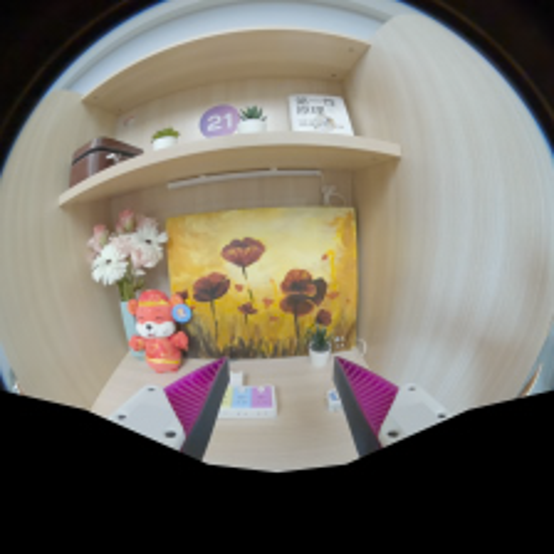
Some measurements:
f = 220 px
**Question:** Say the depth of the point at (288, 253). (Unit: centimeters)
**Answer:** 52.8 centimetres

**Question:** How far is the point at (238, 97) from me, looking through this camera in centimeters?
**Answer:** 43.9 centimetres

**Question:** Estimate how far the point at (290, 216) lies from the point at (330, 372) in the physical scene. (Unit: centimeters)
**Answer:** 40.5 centimetres

**Question:** Camera distance of the point at (280, 307) in centimeters?
**Answer:** 54.6 centimetres

